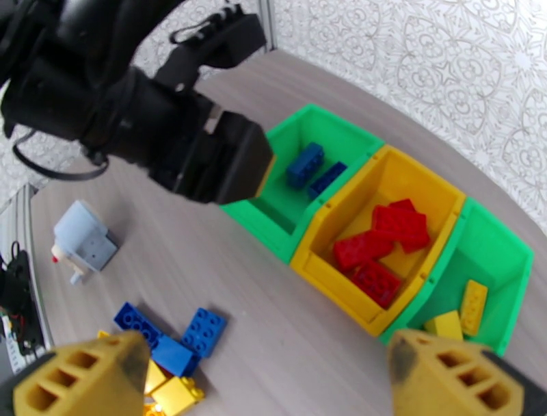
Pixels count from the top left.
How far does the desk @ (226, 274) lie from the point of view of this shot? Roughly 13.0 in.
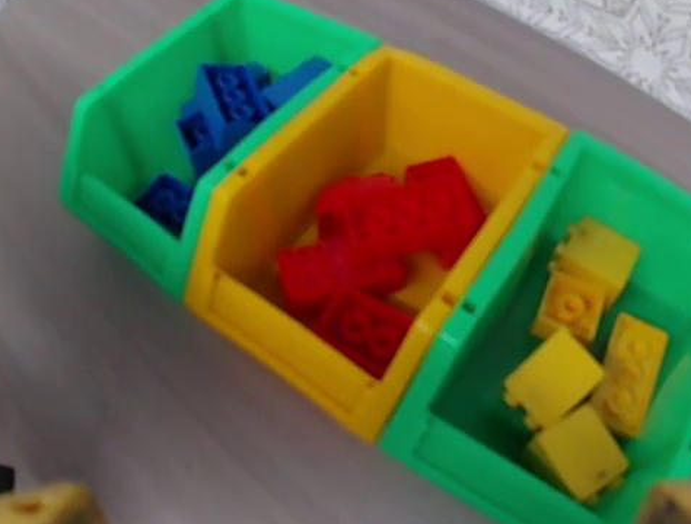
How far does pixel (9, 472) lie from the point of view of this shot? Roughly 8.3 in.
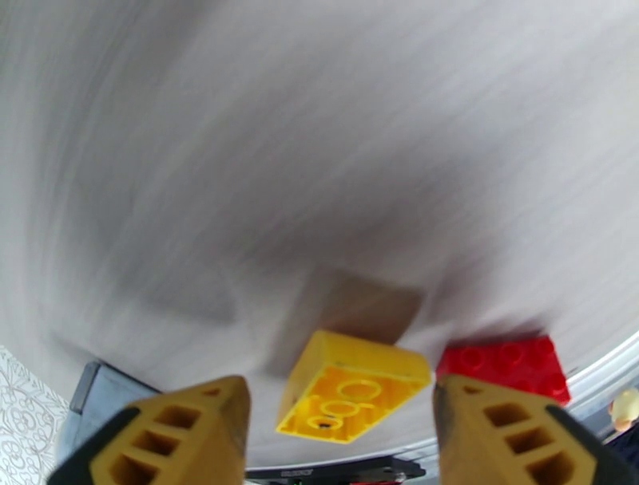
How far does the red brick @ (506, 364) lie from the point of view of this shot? Roughly 3.8 in.
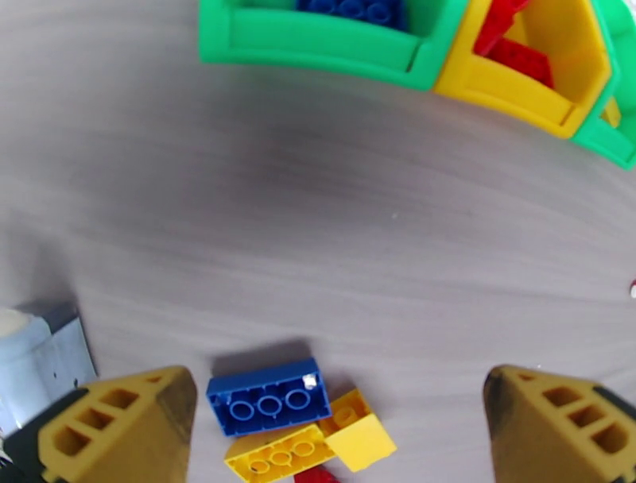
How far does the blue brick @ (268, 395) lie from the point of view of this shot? Roughly 6.1 in.
